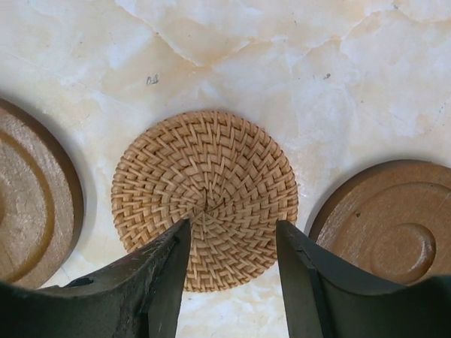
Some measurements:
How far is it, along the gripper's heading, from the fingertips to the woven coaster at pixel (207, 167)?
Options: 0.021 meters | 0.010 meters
0.021 meters

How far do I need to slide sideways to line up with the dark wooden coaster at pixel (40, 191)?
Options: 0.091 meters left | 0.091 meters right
0.091 meters left

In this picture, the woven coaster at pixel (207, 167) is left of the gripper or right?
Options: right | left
left

